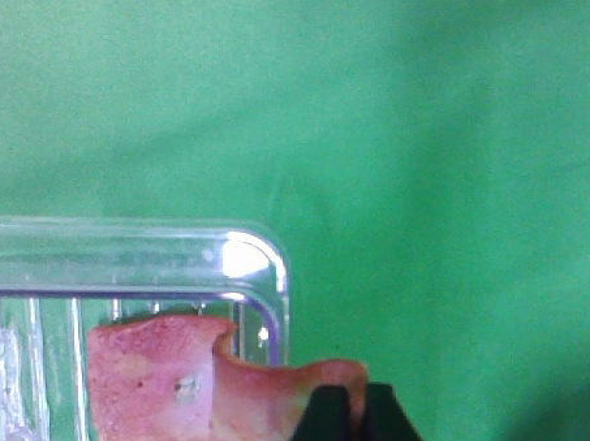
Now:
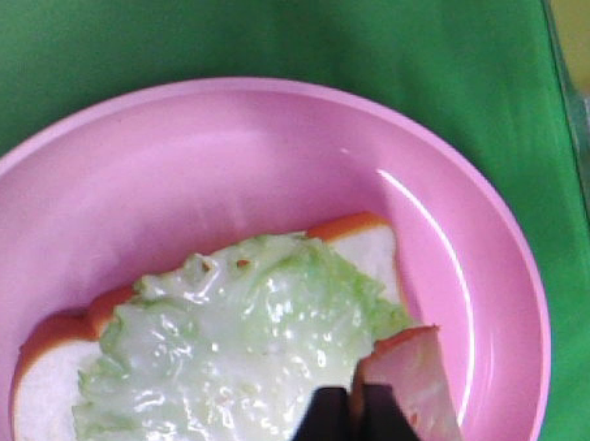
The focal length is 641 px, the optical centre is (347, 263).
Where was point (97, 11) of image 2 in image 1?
out of view
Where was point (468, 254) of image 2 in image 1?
out of view
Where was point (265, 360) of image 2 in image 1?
out of view
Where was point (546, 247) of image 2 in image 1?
out of view
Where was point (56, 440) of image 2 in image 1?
out of view
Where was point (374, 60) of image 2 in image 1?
out of view
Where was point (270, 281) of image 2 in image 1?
out of view
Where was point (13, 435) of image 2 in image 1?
out of view
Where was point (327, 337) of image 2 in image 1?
out of view
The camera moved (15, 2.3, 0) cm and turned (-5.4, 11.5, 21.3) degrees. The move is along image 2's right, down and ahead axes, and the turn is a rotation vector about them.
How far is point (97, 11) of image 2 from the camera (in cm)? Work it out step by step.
Match in image 1: out of view, so can't triangulate
Estimated depth ≈ 19.3 cm
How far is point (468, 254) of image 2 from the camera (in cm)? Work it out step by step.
Match in image 1: out of view, so can't triangulate
Estimated depth ≈ 22.8 cm
